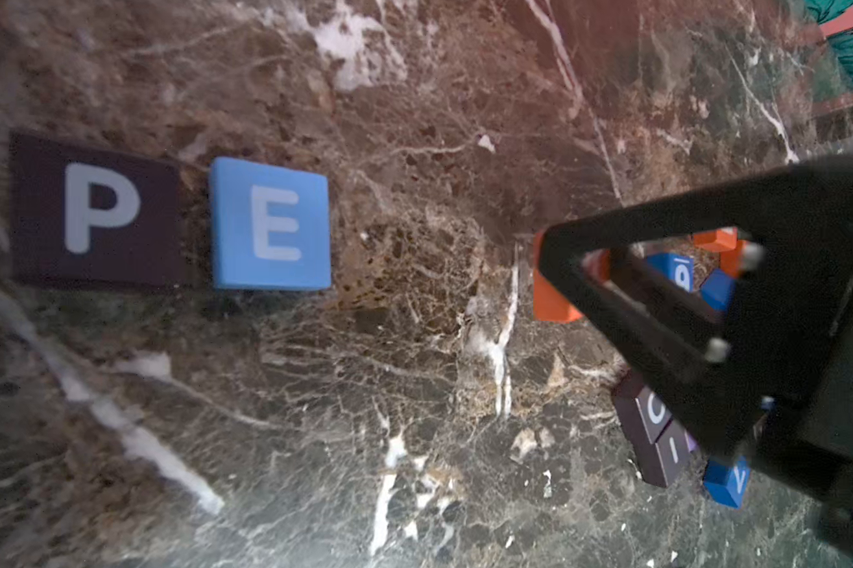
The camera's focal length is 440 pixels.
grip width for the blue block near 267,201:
3.0 centimeters
